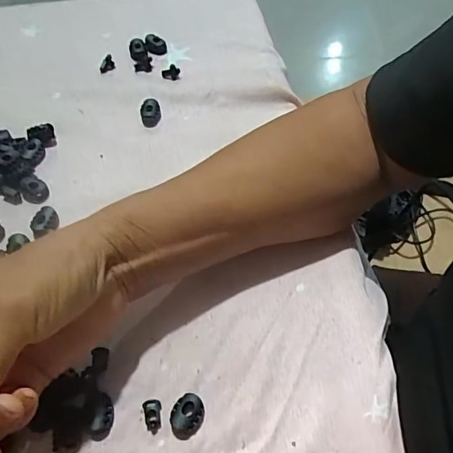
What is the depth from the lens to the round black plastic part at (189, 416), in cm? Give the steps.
Edges: (186, 393), (186, 439)
True span across the line of sight ≈ 2.8 cm
Span in the image = 439 - 393 = 46 px
Focal length ≈ 450 px
Distance = focal length · true span / span in the image = 450 · 2.8 / 46 = 27.4 cm
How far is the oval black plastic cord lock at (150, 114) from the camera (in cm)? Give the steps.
Edges: (150, 98), (150, 128)
True span across the line of sight ≈ 2.7 cm
Span in the image = 128 - 98 = 30 px
Distance = focal length · true span / span in the image = 450 · 2.7 / 30 = 40.5 cm
